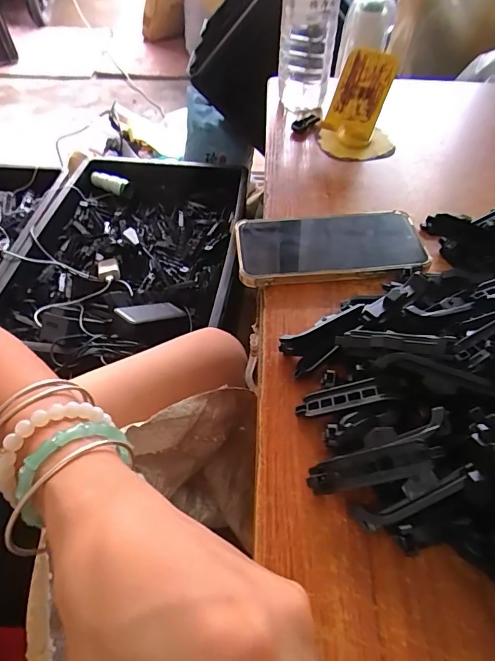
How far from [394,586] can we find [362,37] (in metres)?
0.621

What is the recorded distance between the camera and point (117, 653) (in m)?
0.114

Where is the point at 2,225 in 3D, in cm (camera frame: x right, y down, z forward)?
(-55.2, -23.6, 95.9)

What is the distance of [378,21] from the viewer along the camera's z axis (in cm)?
54.2

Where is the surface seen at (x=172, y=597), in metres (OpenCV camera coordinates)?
(-0.021, 0.074, 0.119)

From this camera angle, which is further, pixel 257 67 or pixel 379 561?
pixel 257 67

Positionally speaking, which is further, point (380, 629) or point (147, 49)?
point (147, 49)

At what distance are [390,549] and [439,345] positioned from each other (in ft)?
0.407

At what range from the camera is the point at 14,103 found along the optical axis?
2006mm

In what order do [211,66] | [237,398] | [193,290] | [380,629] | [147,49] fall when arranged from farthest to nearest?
[147,49] → [211,66] → [193,290] → [237,398] → [380,629]

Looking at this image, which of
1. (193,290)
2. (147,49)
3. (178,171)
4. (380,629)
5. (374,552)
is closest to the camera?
(380,629)

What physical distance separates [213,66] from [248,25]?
0.489 ft

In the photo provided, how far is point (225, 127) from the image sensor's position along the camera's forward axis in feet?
3.487

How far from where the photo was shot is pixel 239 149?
110.3 centimetres

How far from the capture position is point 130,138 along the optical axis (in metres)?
1.305

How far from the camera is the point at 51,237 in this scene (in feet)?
3.037

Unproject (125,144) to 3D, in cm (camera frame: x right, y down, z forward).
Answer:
(-35.6, -54.3, 124.8)

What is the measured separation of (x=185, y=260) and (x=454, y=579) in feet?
2.519

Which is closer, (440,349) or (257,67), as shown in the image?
(440,349)

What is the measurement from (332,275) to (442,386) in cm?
14.2

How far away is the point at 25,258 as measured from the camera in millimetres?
821

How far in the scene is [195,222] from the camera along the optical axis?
987 millimetres

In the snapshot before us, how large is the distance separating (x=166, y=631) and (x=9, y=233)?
3.279 ft
